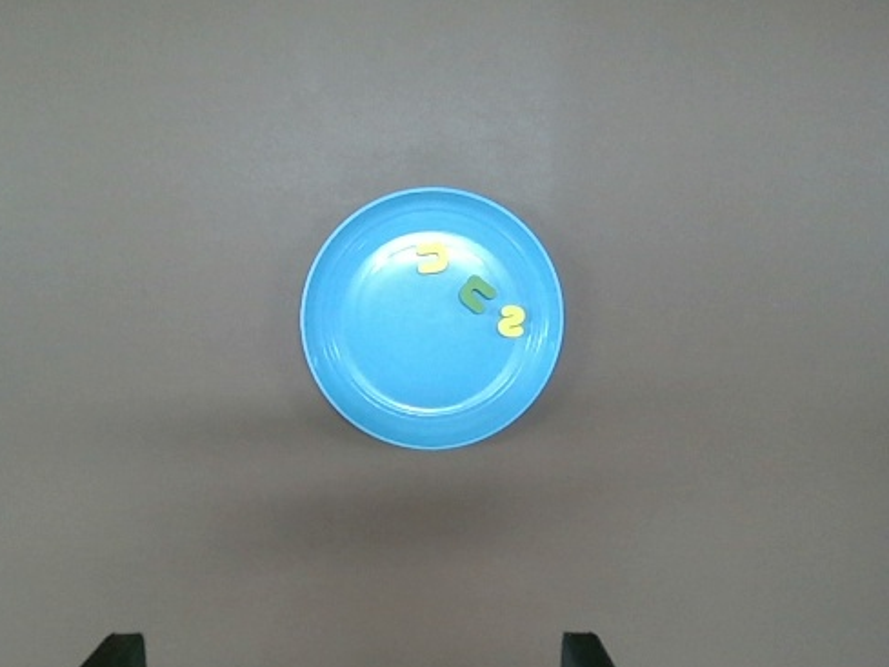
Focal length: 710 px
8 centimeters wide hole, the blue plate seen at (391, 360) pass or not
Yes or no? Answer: No
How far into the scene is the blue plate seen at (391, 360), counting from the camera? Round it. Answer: Somewhere near 55 centimeters.
